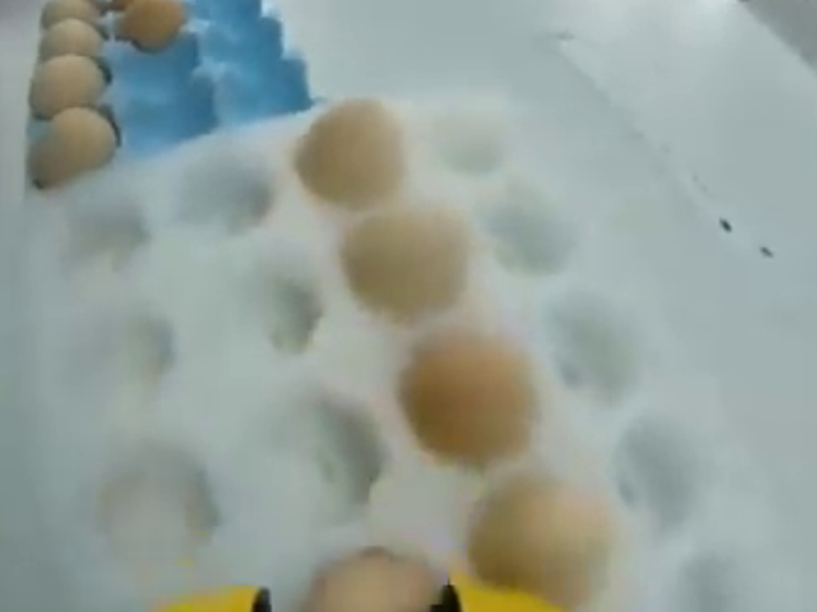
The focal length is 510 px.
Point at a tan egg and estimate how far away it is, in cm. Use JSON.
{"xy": [465, 390], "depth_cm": 14.6}
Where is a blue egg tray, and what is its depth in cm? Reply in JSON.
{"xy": [228, 74], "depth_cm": 22.4}
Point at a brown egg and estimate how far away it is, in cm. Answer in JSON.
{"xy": [536, 537], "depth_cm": 12.9}
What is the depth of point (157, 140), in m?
0.206
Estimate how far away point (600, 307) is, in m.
0.180
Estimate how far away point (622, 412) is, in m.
0.162
